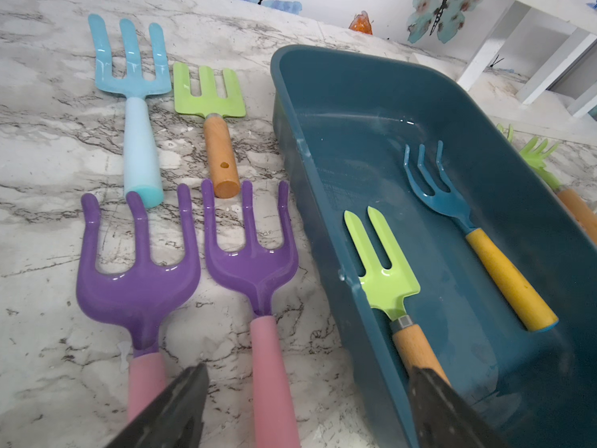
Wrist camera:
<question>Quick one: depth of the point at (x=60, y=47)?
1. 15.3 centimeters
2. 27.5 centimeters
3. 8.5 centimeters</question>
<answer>2</answer>
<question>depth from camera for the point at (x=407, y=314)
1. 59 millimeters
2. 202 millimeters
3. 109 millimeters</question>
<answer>2</answer>
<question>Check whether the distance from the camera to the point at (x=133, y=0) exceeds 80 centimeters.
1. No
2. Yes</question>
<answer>1</answer>
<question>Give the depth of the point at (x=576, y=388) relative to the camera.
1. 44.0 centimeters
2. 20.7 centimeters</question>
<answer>2</answer>
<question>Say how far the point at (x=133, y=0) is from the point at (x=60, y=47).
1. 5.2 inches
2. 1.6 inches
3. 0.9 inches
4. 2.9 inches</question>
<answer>1</answer>
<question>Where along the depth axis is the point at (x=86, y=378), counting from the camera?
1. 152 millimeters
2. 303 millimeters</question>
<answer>1</answer>
